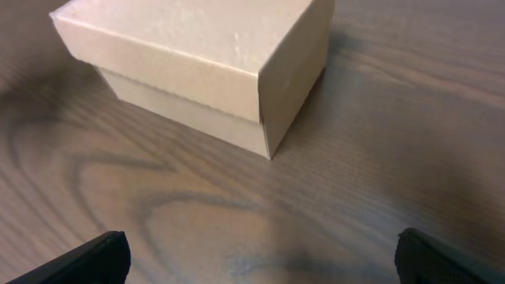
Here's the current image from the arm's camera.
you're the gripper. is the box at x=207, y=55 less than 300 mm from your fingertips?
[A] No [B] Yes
B
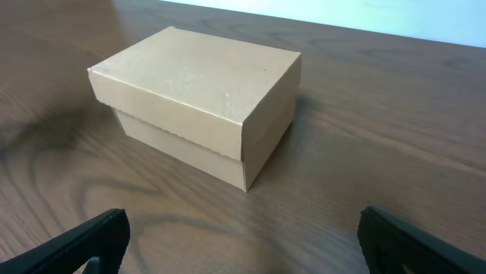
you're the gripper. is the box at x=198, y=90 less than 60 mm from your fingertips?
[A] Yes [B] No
B
